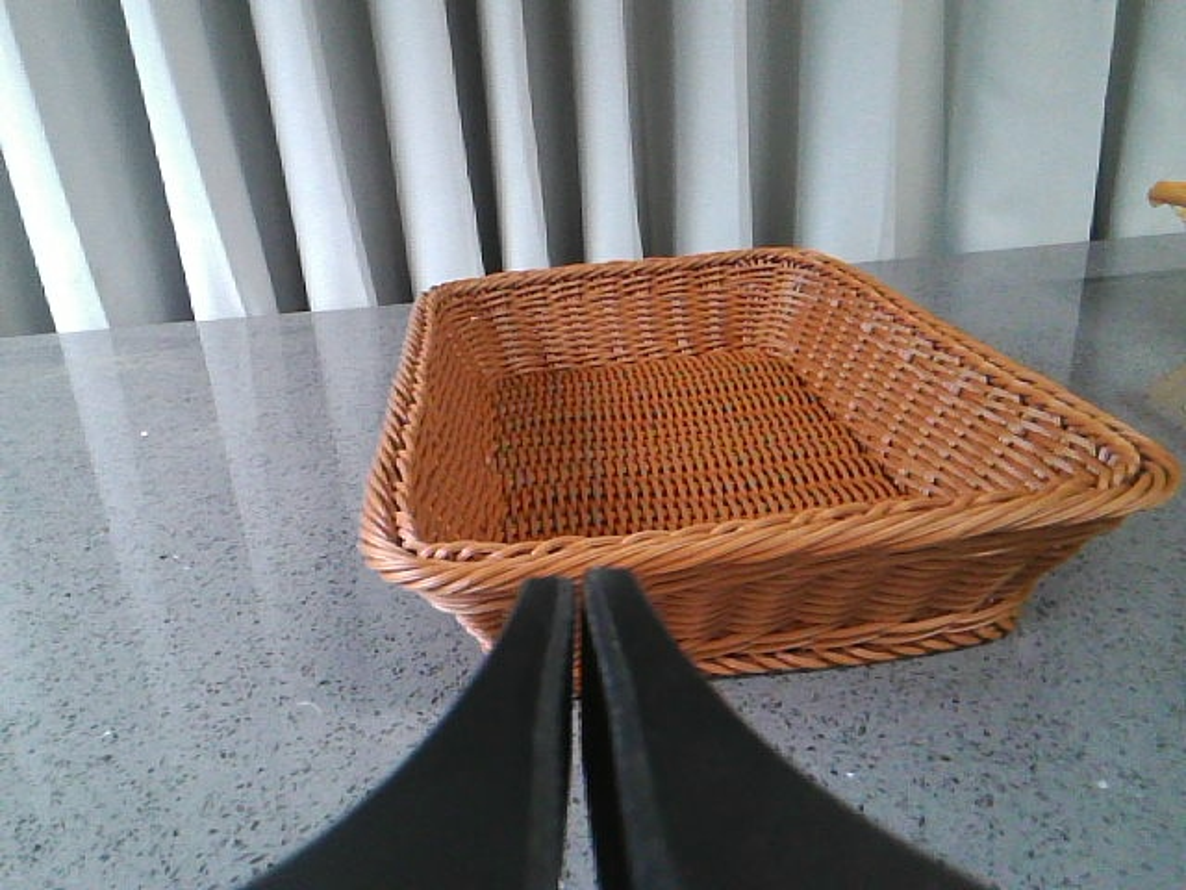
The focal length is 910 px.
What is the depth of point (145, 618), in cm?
34.7
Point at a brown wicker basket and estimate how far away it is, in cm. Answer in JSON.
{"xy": [779, 540], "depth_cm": 23.9}
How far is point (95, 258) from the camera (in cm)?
71.8
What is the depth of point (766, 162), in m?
0.75
